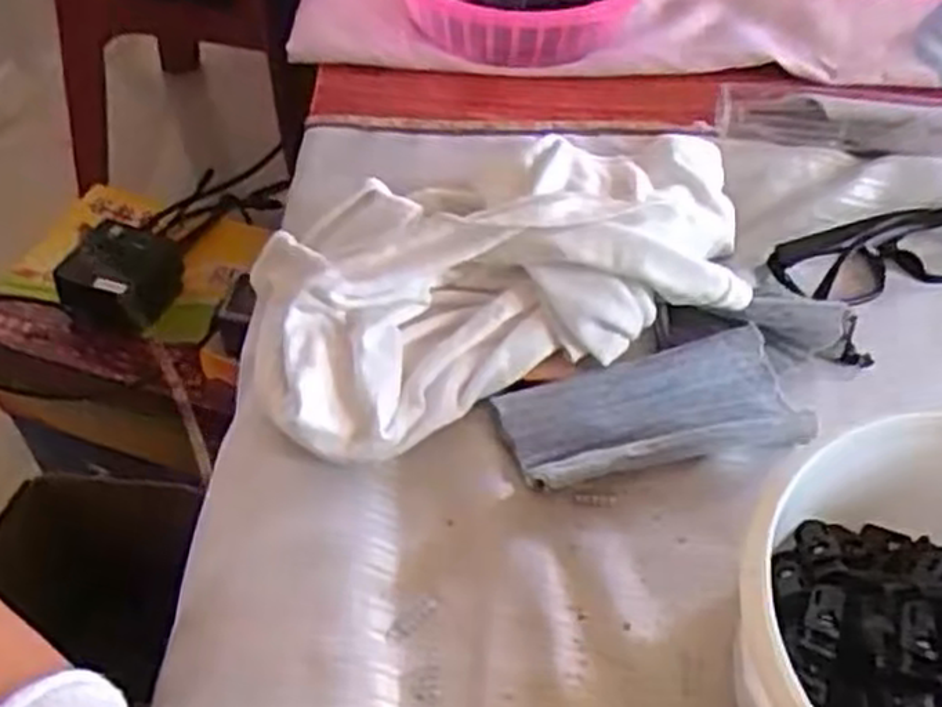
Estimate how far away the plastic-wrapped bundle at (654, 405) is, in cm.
42.2
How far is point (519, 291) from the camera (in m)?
0.422
